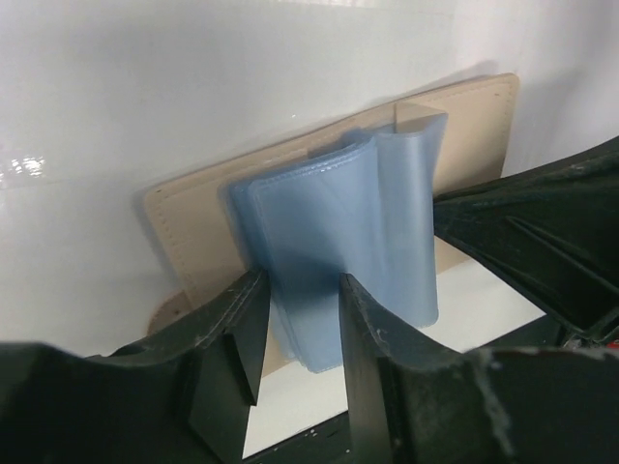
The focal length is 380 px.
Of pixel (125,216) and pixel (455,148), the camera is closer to pixel (125,216).
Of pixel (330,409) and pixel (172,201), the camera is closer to pixel (172,201).
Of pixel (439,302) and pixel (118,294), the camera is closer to pixel (118,294).
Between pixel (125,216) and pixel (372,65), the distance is 0.10 m.
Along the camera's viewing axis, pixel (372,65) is 0.14 m out.
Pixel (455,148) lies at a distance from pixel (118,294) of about 0.15 m.
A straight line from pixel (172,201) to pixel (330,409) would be 0.16 m long.
